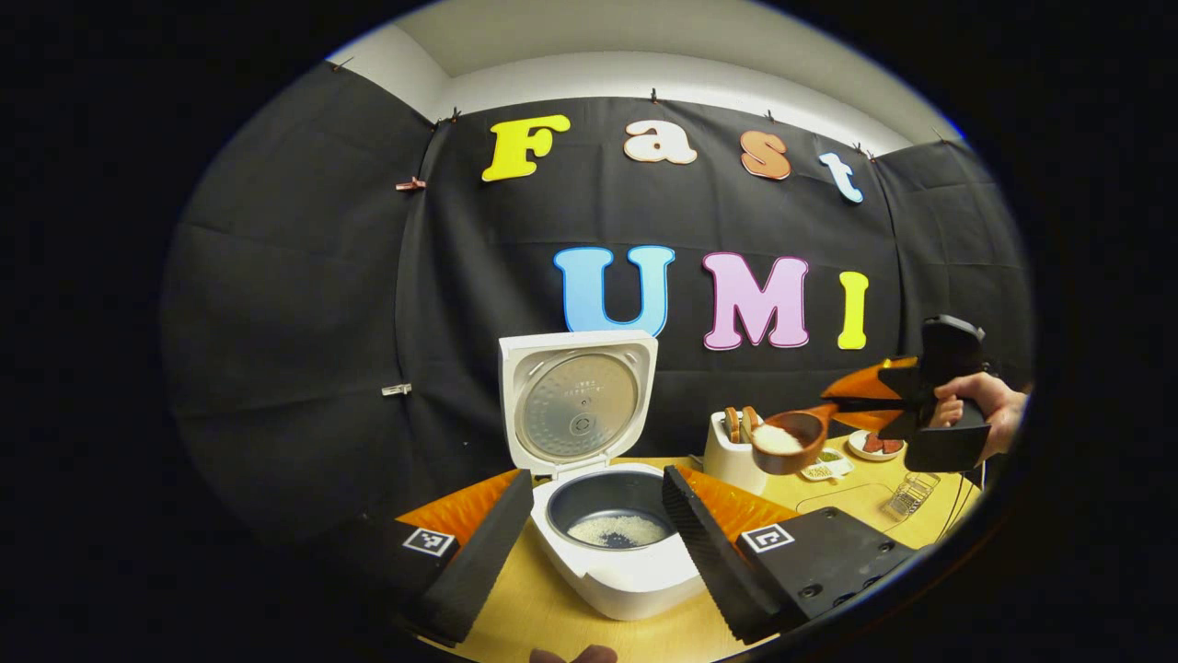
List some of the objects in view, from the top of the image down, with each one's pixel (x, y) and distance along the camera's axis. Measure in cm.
1. colorful letter cutout: [514, 138], 75.3 cm
2. colorful letter cutout: [652, 141], 72.9 cm
3. colorful letter cutout: [763, 156], 68.5 cm
4. colorful letter cutout: [583, 269], 77.8 cm
5. colorful letter cutout: [737, 292], 74.6 cm
6. white rice cooker: [573, 403], 41.2 cm
7. white rice: [633, 530], 37.8 cm

